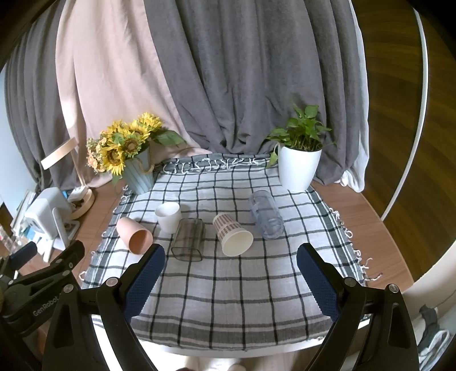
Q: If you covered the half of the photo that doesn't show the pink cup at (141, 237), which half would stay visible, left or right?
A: left
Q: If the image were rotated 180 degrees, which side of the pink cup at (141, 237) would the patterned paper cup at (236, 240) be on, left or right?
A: left
